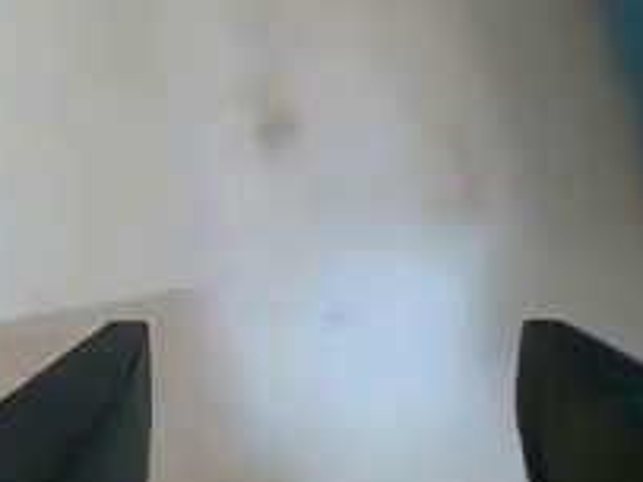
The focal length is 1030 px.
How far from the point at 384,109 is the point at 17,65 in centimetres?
6.5

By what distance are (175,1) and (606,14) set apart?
3.22 inches

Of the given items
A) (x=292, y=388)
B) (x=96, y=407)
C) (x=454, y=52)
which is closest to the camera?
(x=96, y=407)

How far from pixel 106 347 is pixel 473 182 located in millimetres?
102

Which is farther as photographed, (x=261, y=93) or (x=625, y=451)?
(x=261, y=93)

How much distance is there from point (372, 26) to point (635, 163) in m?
0.054

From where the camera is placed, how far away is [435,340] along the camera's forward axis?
0.576 feet

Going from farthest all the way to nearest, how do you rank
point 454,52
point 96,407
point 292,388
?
point 454,52 > point 292,388 > point 96,407

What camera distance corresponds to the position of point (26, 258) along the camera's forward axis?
0.165m

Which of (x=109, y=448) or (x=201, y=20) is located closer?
(x=109, y=448)

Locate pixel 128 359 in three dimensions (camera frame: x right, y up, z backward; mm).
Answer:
(-18, -11, -93)

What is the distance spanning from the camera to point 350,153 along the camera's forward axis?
182 millimetres

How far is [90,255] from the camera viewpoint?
167mm

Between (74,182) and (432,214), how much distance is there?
0.203ft

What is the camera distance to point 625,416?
0.276 feet

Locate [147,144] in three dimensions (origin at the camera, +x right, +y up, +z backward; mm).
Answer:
(-30, 17, -174)

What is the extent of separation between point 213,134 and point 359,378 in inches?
1.90

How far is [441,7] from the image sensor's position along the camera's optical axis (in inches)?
7.62

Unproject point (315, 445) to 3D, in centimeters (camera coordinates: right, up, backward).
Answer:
(-0.2, -3.2, -16.7)

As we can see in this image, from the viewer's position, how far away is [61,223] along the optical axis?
0.550ft

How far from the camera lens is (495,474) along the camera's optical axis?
6.75 inches

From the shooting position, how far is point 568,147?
0.191m
